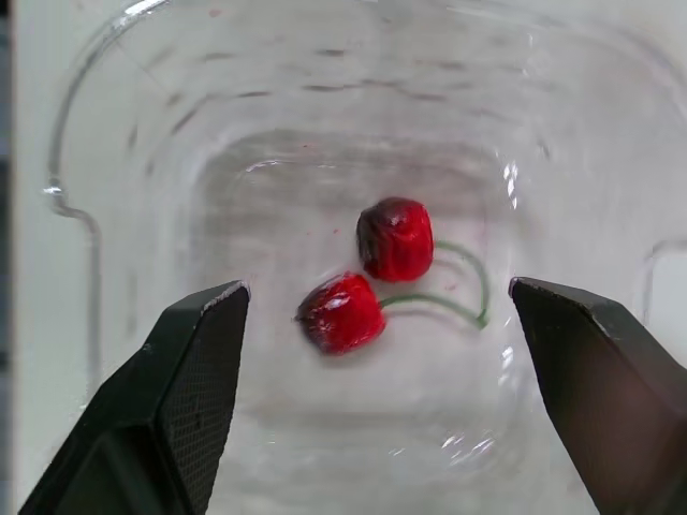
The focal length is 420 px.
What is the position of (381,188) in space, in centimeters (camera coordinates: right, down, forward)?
(1.3, -2.6, 16.0)

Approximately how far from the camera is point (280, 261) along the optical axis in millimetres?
159

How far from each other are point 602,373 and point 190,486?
0.221ft

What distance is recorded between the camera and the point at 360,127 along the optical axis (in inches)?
6.07

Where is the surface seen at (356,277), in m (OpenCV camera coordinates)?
(0.004, 0.008, 0.157)

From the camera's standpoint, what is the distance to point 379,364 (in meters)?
0.17

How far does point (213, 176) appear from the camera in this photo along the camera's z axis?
155mm

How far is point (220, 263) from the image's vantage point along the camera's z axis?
6.19 inches

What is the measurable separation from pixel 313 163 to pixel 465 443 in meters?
0.13

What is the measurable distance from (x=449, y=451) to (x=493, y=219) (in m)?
0.10

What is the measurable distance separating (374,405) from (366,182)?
87 mm

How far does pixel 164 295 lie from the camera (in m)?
0.16

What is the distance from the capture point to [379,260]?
0.15 meters

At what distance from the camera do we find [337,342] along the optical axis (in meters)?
0.15

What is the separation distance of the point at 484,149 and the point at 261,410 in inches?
5.15

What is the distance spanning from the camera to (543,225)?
164mm

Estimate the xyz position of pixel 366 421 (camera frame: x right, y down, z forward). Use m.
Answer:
(0.008, 0.065, 0.165)

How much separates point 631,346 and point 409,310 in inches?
4.00
